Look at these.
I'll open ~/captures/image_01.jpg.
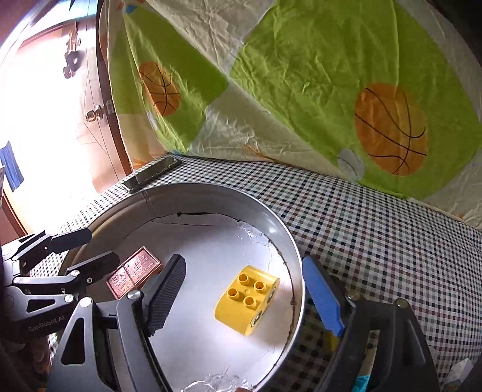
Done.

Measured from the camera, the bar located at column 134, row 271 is 17.9 centimetres away.
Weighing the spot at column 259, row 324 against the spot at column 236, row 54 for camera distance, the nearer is the spot at column 259, row 324.
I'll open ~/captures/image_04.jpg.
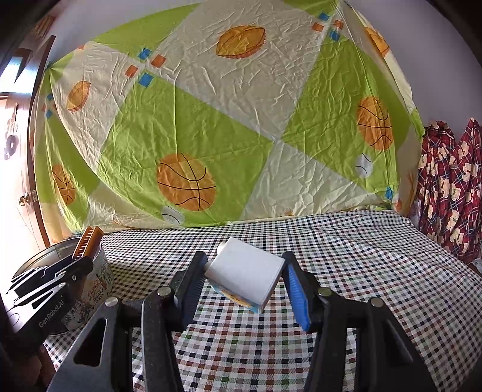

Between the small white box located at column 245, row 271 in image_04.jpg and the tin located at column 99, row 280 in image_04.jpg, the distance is 27.2 centimetres.
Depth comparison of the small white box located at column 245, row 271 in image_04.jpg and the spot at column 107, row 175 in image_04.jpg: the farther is the spot at column 107, row 175 in image_04.jpg.
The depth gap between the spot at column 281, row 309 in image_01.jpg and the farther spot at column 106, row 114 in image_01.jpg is 31.5 centimetres.
